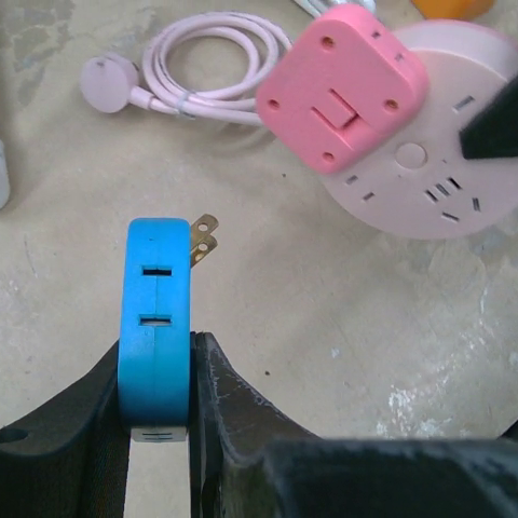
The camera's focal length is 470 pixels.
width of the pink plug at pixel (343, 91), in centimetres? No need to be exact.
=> 6cm
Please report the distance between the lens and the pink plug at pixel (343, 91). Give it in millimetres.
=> 190mm
